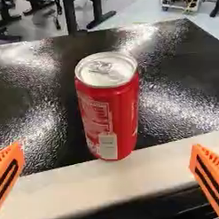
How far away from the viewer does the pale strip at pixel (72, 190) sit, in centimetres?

21.2

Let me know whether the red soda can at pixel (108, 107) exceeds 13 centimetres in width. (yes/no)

no

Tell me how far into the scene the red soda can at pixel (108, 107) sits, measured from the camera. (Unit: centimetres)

17.7

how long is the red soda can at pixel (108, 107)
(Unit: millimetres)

111

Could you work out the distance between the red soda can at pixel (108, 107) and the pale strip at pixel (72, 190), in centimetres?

9.7

